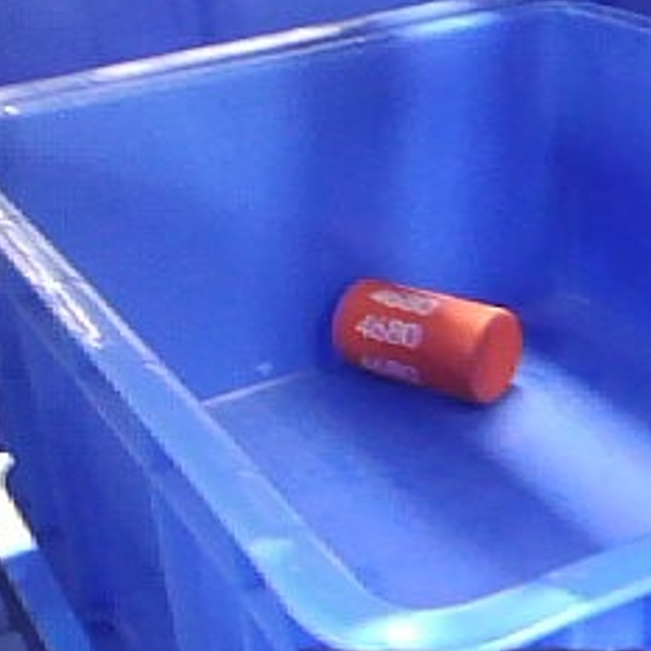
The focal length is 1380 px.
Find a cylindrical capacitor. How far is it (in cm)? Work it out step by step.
Position in the image: (406, 333)
Opposite edges: (336, 311), (516, 363)
Span in pixels = √((516 - 336)² + (363 - 311)²) = 187 px
Actual span ≈ 9.2 cm
Distance = focal length · actual span / span in pixels = 1380 · 9.2 / 187 = 67.9 cm
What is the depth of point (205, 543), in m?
0.290
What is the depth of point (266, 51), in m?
0.620
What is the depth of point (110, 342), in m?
0.351
